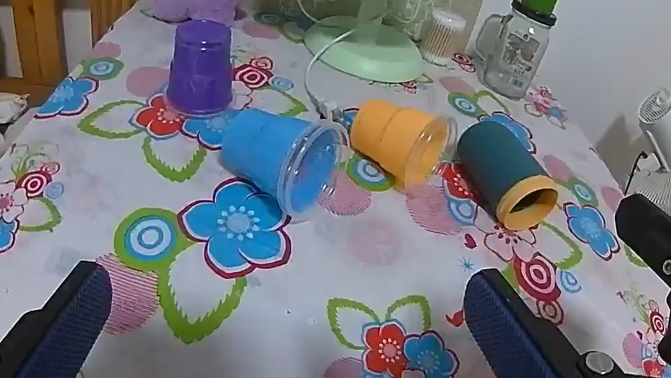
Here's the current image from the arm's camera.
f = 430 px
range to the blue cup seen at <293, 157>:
29.0cm
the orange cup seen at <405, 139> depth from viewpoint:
35.0cm
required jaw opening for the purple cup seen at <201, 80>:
5.7cm
